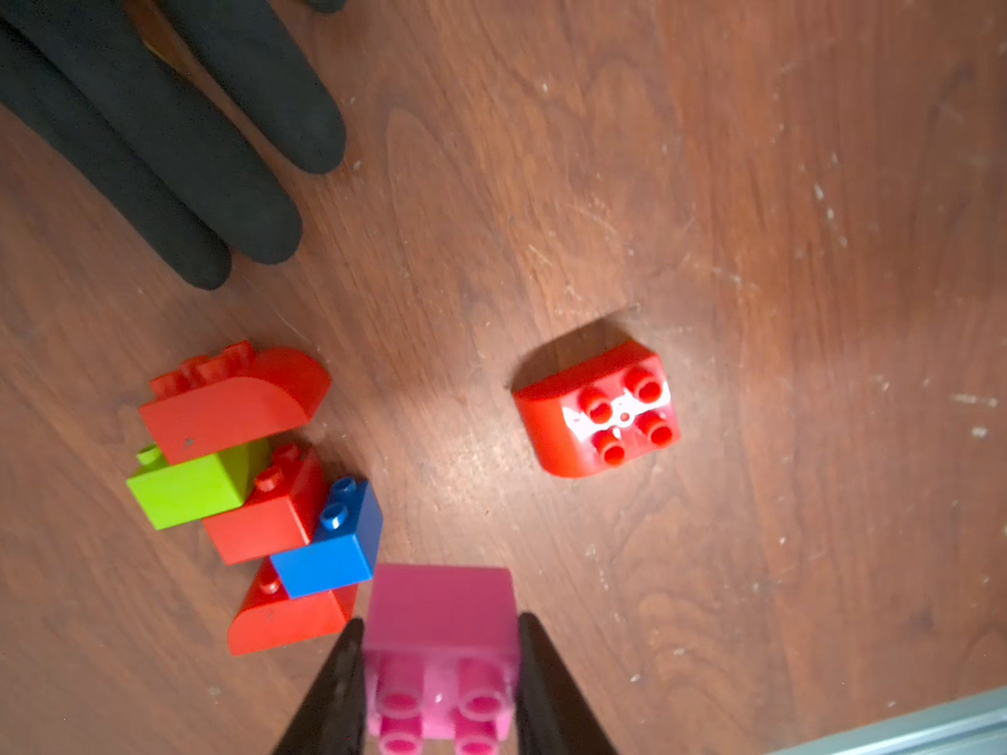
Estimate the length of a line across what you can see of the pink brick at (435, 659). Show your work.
True size ~ 2.9 cm
Edge pixels: (365, 659), (518, 659)
Size in the image = 518 - 365 = 153 px
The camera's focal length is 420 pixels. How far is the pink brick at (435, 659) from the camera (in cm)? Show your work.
Depth = focal length * true size / size in the image = 420 * 2.9 / 153 = 8.0 cm
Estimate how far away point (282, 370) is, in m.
0.138
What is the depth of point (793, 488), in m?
0.180
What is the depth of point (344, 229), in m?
0.143
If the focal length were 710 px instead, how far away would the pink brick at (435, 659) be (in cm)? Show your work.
Depth = focal length * true size / size in the image = 710 * 2.9 / 153 = 13.5 cm
